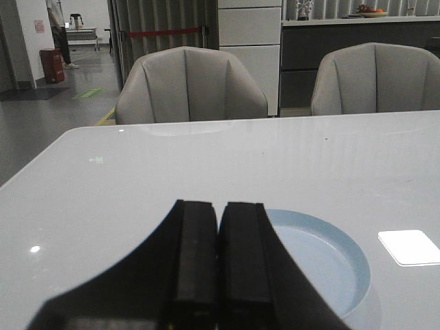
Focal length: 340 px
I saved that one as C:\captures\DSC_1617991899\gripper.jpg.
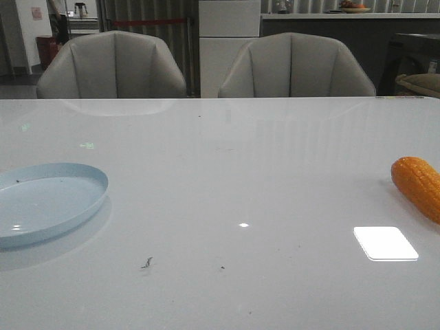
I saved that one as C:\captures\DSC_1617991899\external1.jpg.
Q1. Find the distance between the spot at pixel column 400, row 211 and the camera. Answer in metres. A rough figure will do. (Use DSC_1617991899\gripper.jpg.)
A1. 0.47 meters

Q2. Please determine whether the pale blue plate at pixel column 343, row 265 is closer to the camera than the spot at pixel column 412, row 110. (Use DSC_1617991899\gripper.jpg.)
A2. yes

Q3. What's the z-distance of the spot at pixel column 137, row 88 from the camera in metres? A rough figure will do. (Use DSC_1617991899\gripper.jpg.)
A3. 1.05 meters

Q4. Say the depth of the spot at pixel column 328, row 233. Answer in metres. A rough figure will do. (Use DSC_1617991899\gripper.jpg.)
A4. 0.41 meters

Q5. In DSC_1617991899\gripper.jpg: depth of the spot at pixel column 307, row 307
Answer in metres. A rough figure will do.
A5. 0.07 meters

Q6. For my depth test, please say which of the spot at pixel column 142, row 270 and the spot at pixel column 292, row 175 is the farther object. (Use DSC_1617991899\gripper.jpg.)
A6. the spot at pixel column 292, row 175

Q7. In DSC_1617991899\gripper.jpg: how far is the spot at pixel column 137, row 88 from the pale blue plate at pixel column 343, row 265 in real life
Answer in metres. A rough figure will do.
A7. 0.85 meters

